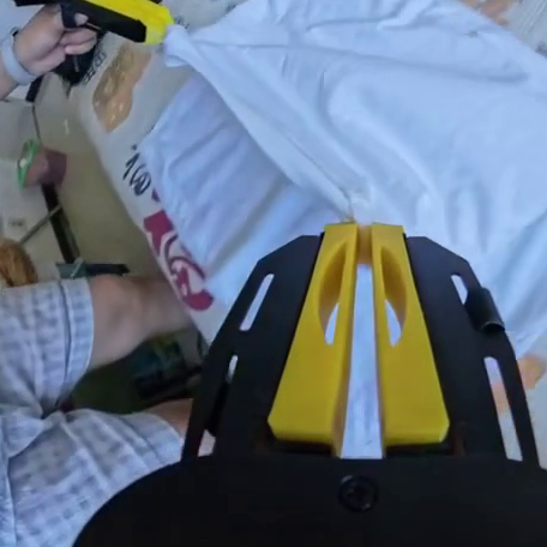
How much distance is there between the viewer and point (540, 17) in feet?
0.526

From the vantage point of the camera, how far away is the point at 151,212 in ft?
1.461

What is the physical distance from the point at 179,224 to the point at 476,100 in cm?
35.1

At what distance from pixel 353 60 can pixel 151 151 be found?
31.2 centimetres

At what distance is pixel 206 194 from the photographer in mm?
387

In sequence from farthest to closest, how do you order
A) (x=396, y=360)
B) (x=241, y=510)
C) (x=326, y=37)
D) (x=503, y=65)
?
1. (x=326, y=37)
2. (x=503, y=65)
3. (x=396, y=360)
4. (x=241, y=510)

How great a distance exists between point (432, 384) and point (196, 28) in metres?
0.509

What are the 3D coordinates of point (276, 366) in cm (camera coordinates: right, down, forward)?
(0.0, 2.1, 7.5)

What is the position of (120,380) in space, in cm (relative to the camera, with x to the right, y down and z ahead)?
(-29.6, 20.4, 61.0)

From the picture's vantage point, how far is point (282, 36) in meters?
0.291

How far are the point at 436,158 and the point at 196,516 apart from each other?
9.89 inches

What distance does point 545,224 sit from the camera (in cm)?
18.8

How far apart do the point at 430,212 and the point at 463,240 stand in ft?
0.110

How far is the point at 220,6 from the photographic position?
1.196ft

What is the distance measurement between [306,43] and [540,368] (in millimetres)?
359

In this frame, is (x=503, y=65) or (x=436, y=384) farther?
(x=503, y=65)

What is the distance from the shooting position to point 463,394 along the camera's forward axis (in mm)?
60

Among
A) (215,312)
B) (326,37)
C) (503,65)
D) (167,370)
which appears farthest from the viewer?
(167,370)

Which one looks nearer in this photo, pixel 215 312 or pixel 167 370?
pixel 215 312

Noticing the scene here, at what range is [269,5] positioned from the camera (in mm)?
303

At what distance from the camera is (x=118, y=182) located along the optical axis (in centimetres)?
50.1

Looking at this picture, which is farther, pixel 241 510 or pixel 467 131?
pixel 467 131

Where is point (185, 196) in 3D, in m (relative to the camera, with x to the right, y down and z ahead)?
(-0.111, -0.092, 0.408)
